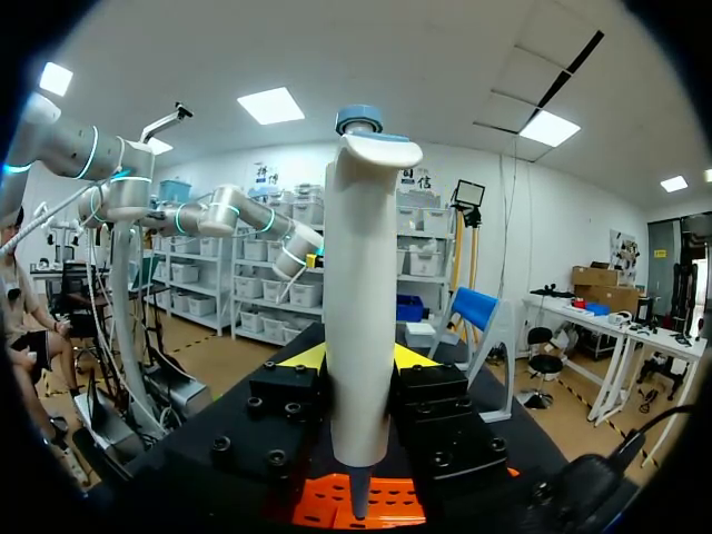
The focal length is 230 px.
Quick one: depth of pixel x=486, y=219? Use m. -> 2.57
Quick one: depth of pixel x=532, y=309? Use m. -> 2.46
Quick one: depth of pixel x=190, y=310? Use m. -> 2.59
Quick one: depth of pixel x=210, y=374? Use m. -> 1.54
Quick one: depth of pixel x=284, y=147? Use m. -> 2.92
